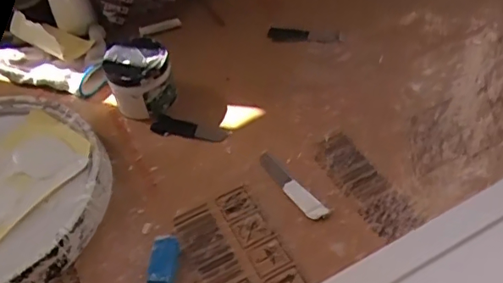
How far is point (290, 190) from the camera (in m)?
0.635
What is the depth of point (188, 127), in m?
0.715
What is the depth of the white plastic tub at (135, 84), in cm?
74.3
